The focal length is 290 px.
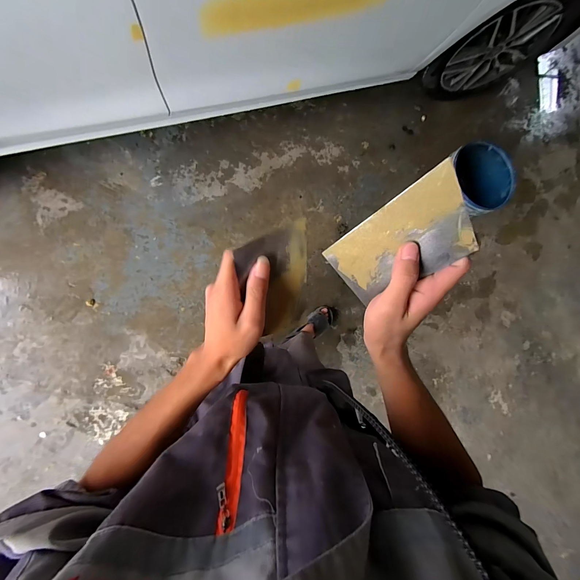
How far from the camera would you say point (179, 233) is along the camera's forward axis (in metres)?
1.29

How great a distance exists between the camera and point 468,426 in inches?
54.50

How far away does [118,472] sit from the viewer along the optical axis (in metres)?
0.29

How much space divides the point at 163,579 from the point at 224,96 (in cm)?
125.9

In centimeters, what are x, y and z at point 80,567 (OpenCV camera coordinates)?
(-12.2, 16.1, 16.8)

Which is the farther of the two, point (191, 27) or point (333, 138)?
point (333, 138)

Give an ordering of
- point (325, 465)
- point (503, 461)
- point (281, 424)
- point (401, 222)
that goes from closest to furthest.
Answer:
1. point (325, 465)
2. point (401, 222)
3. point (281, 424)
4. point (503, 461)

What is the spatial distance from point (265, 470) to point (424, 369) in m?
1.41

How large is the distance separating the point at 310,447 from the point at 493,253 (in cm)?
157.5

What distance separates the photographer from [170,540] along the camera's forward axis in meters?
0.20

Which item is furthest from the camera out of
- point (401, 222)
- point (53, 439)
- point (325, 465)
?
point (53, 439)

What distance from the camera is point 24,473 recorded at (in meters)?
1.17

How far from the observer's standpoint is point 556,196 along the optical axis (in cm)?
159.5

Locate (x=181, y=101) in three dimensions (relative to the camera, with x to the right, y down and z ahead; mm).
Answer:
(-367, -638, 976)

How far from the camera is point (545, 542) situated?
1403mm

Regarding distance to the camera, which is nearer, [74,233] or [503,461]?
[74,233]

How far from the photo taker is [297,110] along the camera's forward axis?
1.41 metres

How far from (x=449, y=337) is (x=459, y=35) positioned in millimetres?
1258

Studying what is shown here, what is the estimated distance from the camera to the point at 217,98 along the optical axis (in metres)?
1.05

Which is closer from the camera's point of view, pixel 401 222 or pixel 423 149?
pixel 401 222

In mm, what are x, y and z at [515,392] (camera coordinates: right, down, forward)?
(1091, 495, 1395)

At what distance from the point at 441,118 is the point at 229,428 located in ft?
6.03

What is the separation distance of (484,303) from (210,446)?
5.349 feet
